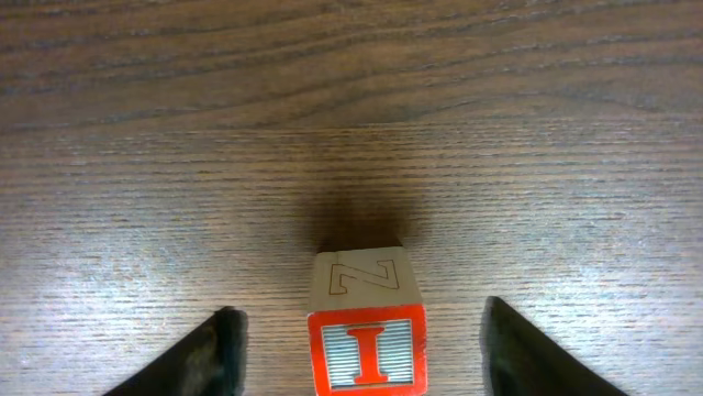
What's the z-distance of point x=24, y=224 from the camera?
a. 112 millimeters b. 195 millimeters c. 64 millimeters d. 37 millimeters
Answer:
a.
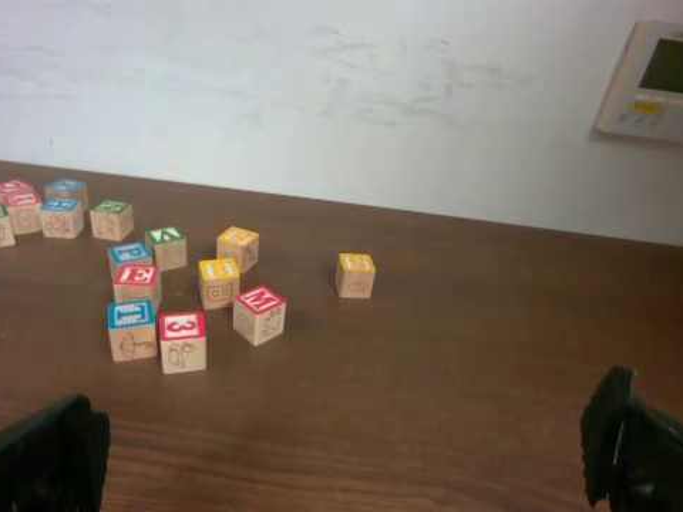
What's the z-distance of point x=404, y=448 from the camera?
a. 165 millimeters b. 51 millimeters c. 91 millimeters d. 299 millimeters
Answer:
d.
